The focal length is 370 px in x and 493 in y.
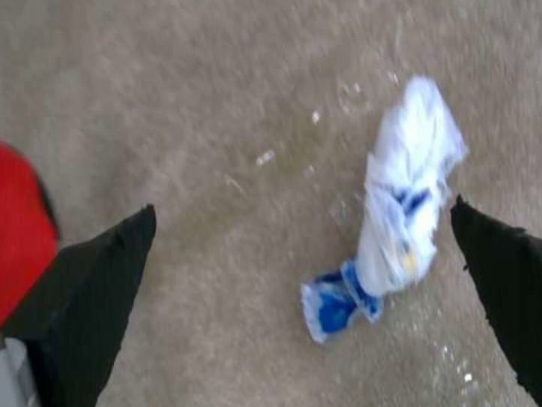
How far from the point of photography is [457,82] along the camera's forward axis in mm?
323

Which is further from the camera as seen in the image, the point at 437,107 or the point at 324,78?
the point at 324,78

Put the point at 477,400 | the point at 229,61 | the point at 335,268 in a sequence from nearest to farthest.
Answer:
the point at 477,400
the point at 335,268
the point at 229,61

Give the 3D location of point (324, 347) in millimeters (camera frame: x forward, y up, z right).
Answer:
(326, -97, 48)

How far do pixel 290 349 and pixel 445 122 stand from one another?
0.199 meters

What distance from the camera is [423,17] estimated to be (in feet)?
1.131

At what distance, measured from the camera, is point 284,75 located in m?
0.389

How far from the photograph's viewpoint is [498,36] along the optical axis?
0.317m

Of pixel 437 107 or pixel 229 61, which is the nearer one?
pixel 437 107

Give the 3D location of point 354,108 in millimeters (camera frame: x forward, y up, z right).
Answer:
(354, 69, 82)

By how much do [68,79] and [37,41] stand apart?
0.094 m

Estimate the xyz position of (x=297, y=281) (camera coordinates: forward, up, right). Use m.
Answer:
(0.346, -0.055, 0.025)

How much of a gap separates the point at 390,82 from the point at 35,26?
20.93 inches

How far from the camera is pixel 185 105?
1.414 ft

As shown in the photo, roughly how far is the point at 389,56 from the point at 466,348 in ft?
0.681

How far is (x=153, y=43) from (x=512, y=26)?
15.36 inches

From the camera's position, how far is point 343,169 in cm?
34.8

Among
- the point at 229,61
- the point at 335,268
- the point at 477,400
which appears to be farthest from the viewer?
the point at 229,61

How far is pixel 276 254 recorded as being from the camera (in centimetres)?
35.8

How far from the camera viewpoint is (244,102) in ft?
1.318

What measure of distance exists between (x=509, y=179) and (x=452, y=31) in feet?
0.374

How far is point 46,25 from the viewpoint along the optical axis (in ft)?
1.819

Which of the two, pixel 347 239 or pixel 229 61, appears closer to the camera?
pixel 347 239
